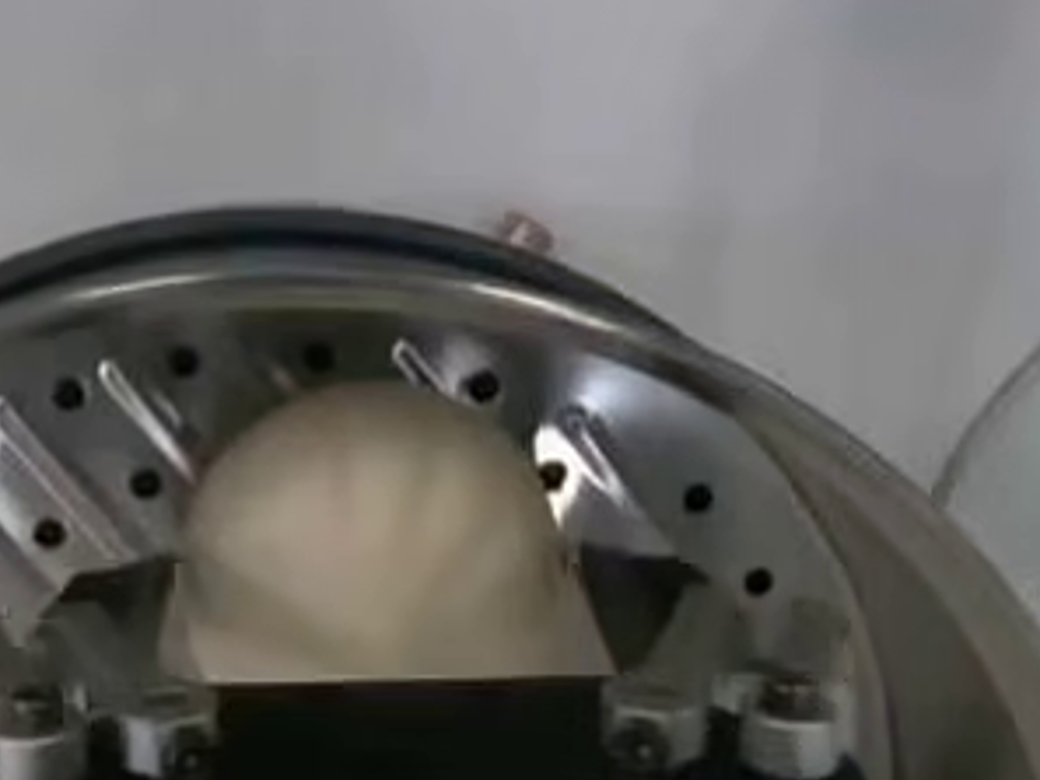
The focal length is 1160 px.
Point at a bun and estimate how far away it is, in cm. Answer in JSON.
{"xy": [369, 540], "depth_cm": 23.5}
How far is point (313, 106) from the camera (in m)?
0.376
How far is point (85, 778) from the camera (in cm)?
14.4
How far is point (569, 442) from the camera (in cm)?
26.7
